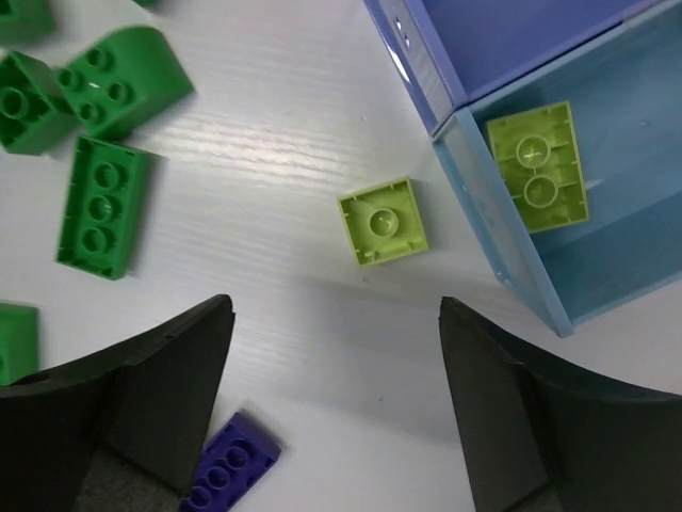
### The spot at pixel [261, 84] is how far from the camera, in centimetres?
19.2

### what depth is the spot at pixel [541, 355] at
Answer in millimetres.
91

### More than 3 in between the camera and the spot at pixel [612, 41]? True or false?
true

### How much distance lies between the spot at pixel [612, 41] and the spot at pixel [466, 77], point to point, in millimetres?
70

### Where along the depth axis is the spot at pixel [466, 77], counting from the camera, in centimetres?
18.1

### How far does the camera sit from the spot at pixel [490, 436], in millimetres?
95

